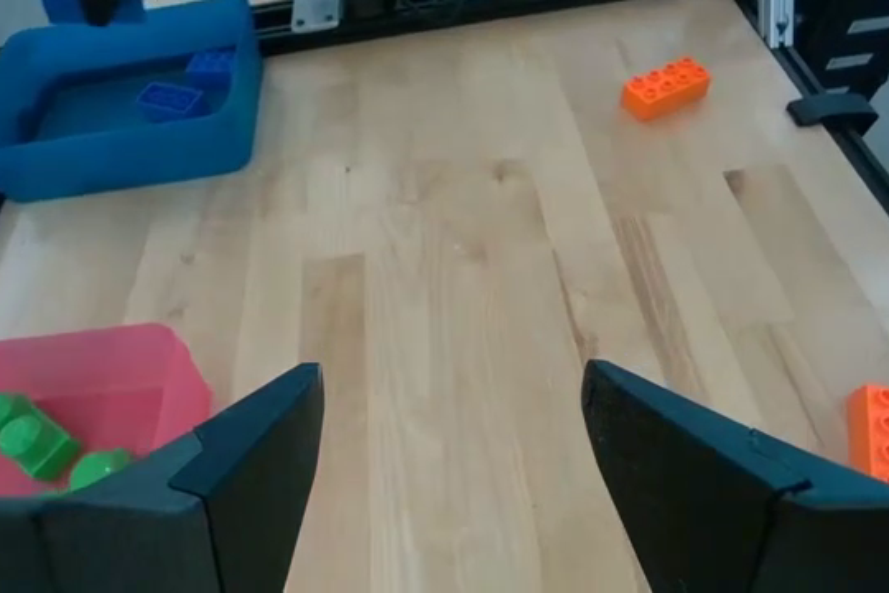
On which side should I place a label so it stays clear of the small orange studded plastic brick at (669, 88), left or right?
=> left
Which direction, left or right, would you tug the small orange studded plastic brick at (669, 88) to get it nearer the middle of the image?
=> left
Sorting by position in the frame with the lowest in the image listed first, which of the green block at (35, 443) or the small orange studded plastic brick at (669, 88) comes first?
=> the green block
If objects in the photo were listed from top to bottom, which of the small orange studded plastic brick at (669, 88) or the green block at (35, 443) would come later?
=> the green block
